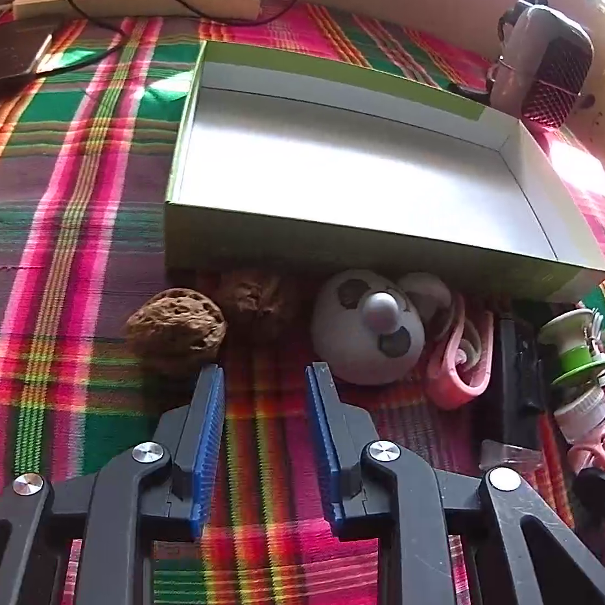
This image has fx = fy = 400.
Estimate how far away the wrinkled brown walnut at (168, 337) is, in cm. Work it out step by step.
Physical span ≈ 2.9 cm
Edge pixels: (140, 359), (215, 304)
Span in pixels = √((215 − 140)² + (359 − 304)²) = 93 px
Depth = focal length × physical span ÷ span in pixels = 400 × 2.9 ÷ 93 = 12.5 cm
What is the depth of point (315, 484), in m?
0.118
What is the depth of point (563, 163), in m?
0.319
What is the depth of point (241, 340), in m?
0.144
